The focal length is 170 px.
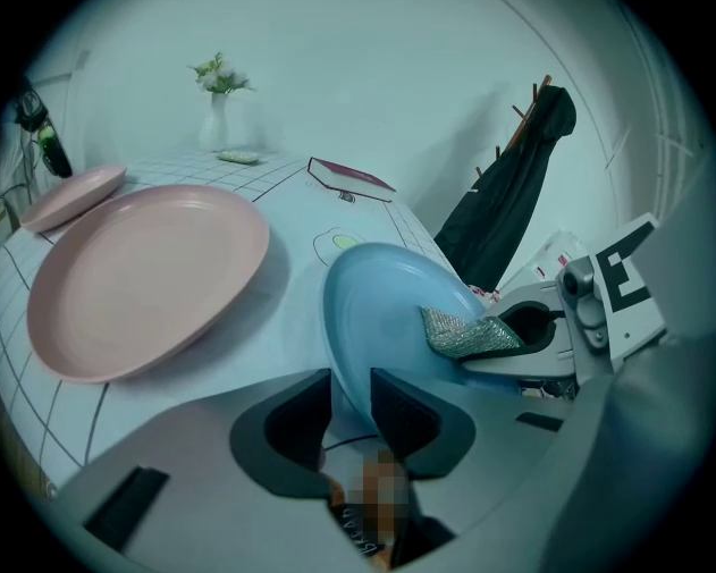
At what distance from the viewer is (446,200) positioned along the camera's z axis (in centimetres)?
82.4

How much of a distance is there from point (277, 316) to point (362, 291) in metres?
0.089

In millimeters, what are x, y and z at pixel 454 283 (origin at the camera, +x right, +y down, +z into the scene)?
(153, -5, 252)

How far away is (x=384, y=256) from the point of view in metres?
0.230

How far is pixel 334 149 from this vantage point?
0.652 metres

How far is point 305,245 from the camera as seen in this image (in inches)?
8.29

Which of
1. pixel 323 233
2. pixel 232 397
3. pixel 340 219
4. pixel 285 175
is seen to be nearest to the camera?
pixel 232 397

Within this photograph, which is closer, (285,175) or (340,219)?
(340,219)

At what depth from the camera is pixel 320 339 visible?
134 mm

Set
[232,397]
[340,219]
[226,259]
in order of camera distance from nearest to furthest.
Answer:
[232,397], [226,259], [340,219]

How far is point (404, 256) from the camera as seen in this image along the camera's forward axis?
0.810 feet

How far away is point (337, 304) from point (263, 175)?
40.2cm

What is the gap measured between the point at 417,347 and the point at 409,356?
0.014 meters

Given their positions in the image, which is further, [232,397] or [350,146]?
[350,146]

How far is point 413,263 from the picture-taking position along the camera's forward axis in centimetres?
24.8

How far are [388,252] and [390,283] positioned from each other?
4.9 cm

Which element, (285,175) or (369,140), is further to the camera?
(369,140)

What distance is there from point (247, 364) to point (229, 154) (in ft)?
1.830

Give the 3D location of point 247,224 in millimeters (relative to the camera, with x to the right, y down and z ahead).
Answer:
(-119, -68, 160)

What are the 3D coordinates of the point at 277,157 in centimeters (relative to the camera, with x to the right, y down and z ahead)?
(-30.6, -49.7, 52.5)

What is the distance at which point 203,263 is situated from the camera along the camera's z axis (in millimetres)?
125

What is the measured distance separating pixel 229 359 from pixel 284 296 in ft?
0.226

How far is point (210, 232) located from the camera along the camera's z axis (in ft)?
0.492
